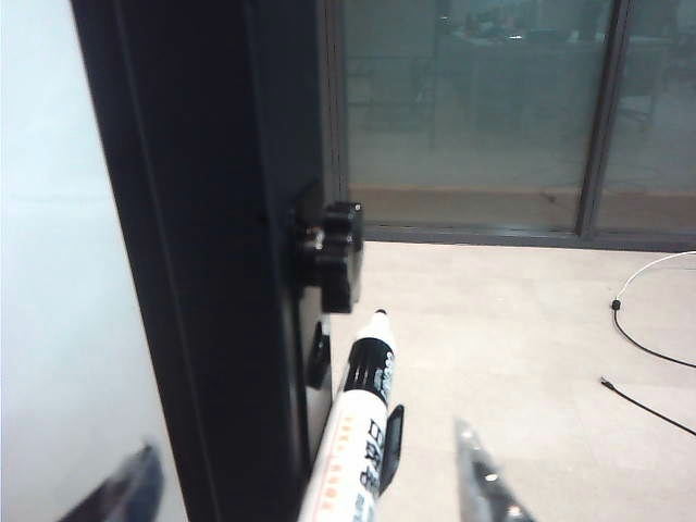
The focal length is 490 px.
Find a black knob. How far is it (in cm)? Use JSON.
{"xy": [332, 245], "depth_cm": 9.2}
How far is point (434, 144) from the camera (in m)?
2.064
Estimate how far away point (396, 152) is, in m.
2.104
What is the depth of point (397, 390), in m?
1.380
